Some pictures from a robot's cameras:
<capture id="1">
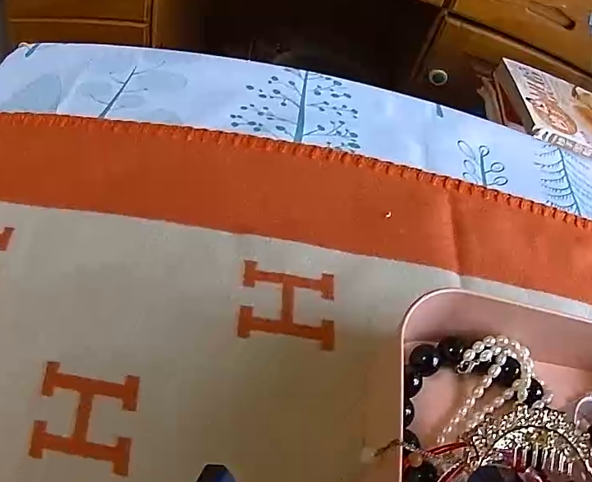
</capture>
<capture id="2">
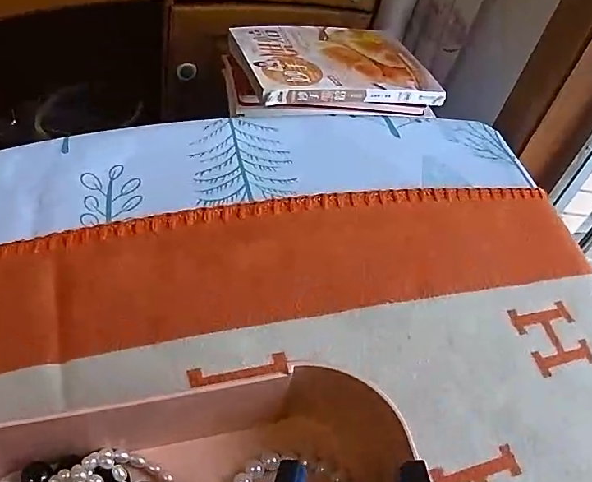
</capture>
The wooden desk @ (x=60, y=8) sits 26.0 inches from the camera.
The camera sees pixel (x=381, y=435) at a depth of 6.6 inches.
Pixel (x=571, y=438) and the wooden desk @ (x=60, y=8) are 32.2 inches apart.
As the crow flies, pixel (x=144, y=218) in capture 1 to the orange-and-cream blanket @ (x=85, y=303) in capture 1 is 2.2 inches.
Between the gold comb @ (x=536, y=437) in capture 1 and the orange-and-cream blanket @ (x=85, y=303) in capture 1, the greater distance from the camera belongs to the orange-and-cream blanket.
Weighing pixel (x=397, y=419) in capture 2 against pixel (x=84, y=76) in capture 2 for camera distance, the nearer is pixel (x=397, y=419) in capture 2.
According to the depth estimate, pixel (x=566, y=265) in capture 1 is 11.5 inches from the camera.
